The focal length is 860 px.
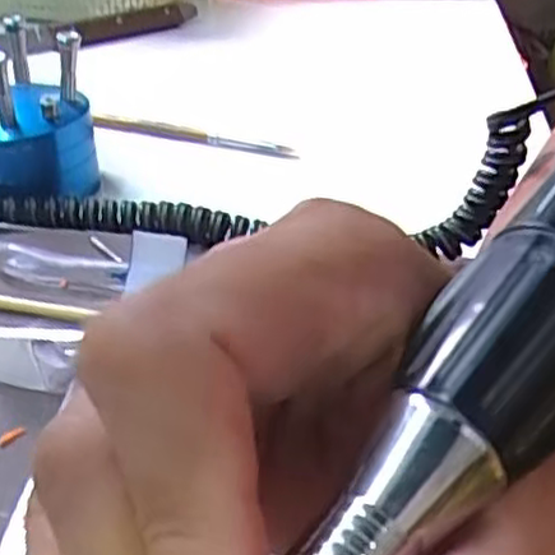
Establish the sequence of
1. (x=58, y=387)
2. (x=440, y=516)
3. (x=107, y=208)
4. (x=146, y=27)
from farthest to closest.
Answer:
(x=146, y=27)
(x=107, y=208)
(x=58, y=387)
(x=440, y=516)

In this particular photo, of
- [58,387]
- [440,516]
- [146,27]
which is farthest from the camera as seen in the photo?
[146,27]

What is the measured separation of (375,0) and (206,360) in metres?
0.560

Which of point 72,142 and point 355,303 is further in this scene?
point 72,142

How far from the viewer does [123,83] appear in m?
0.581

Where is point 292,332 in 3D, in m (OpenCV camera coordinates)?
(0.002, 0.008, 0.119)

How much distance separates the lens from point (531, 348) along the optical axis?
11.9 cm

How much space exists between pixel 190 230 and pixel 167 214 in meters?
0.011

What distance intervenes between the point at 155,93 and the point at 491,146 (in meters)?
0.349

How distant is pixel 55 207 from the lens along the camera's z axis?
0.345 m

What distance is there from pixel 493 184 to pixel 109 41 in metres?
0.331

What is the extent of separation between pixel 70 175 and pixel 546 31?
878 millimetres

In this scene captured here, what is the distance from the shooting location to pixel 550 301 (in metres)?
0.122

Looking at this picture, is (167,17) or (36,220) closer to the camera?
(36,220)

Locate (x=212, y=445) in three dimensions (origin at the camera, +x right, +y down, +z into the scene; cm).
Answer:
(-0.8, 2.0, 10.3)

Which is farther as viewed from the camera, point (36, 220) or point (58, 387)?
point (36, 220)

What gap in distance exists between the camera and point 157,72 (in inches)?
22.74

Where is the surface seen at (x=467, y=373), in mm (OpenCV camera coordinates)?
(26, 13, 118)

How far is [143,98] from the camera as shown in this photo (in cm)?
59.6

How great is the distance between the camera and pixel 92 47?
0.550 meters

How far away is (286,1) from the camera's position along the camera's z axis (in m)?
0.625

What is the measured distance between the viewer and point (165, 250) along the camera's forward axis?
29.8 centimetres

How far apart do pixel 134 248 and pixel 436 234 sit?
0.107 meters
